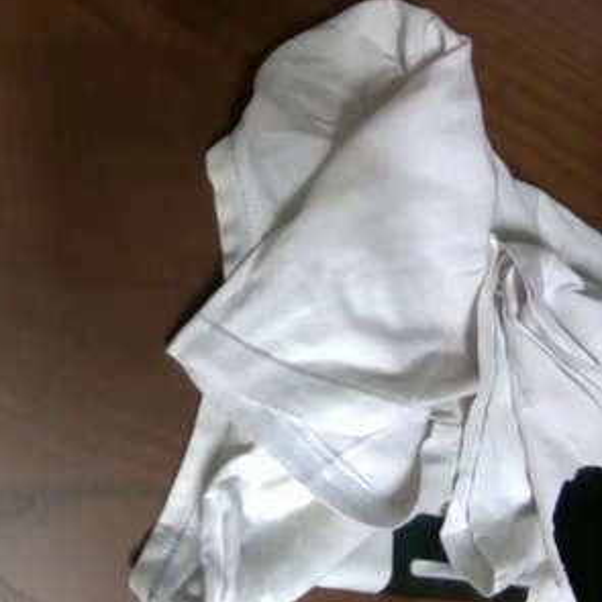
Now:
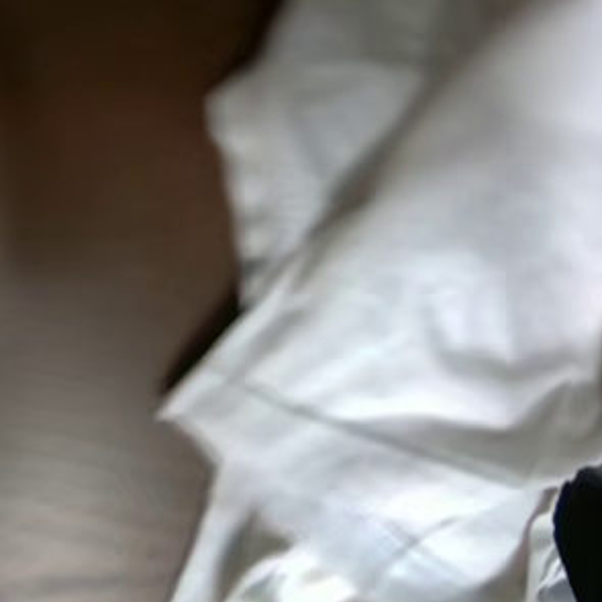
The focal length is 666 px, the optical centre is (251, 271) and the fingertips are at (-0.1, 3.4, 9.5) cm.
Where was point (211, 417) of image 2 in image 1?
[200, 352]
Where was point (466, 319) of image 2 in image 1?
[364, 295]
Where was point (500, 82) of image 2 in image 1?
[373, 146]
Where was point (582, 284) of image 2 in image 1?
[440, 281]
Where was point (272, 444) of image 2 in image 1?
[240, 373]
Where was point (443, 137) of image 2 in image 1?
[341, 175]
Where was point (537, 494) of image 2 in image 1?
[422, 415]
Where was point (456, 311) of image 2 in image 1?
[358, 289]
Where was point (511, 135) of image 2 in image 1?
[383, 179]
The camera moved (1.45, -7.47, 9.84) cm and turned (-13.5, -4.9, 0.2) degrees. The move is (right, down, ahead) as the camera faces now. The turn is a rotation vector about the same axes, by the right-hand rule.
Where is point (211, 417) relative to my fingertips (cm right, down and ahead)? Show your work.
Same point in image 1: (200, 352)
Lens distortion: small
Without the rotation = (200, 352) rotated by (13.5, 4.9, -0.2) degrees = (257, 194)
Disparity in y = 194 − 417 = -223 px
Pixels from centre = 194 − 271 = -77 px
Depth = (focal length × move down − pixels from centre × move ahead) / disparity = (666 × (-7.47) − (-77) × 9.84) / (-223) = (-4975.02 − (-757.68)) / (-223) = -4217.34 / (-223) = 18.9 cm
Right of the camera = (x − centre x) × depth / focal length = (211 − 251) × 18.9 / 666 = -1.1 cm
Down from the camera = (y − centre y) × depth / focal length = (417 − 271) × 18.9 / 666 = 4.1 cm
Offset = (right, down, depth) − fingertips = (-1.1, 4.1, 18.9) − (-0.1, 3.4, 9.5) = (-1.0, 0.7, 9.4) cm
Between the fingers? no
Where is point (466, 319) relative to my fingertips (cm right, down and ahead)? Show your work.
Same point in image 1: (364, 295)
Lens distortion: small
Without the rotation = (364, 295) rotated by (13.5, 4.9, -0.2) degrees = (427, 135)
Disparity in y = 135 − 319 = -184 px
Pixels from centre = 135 − 271 = -136 px
Depth = (focal length × move down − pixels from centre × move ahead) / disparity = (666 × (-7.47) − (-136) × 9.84) / (-184) = (-4975.02 − (-1338.24)) / (-184) = -3636.78 / (-184) = 19.8 cm
Right of the camera = (x − centre x) × depth / focal length = (466 − 251) × 19.8 / 666 = 6.4 cm
Down from the camera = (y − centre y) × depth / focal length = (319 − 271) × 19.8 / 666 = 1.4 cm
Offset = (right, down, depth) − fingertips = (6.4, 1.4, 19.8) − (-0.1, 3.4, 9.5) = (6.5, -2.0, 10.3) cm
Between the fingers? no
